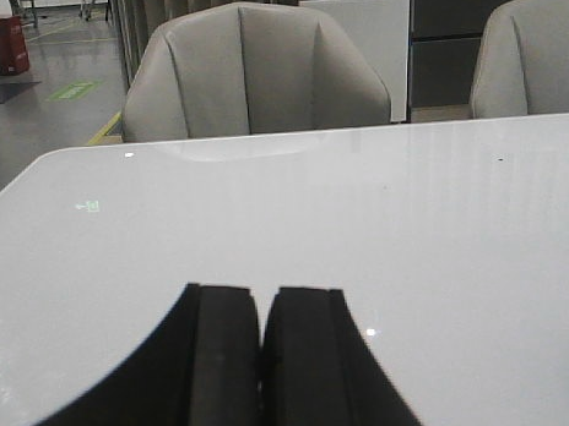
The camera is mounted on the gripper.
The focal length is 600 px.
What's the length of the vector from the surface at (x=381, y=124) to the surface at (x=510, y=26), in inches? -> 10.5 in
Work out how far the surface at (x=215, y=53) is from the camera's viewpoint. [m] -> 1.116 m
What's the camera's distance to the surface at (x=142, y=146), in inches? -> 35.0 in
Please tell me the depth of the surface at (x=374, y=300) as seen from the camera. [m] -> 0.468 m
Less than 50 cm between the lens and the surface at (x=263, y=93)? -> no
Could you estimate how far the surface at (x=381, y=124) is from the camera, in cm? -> 106.2 cm
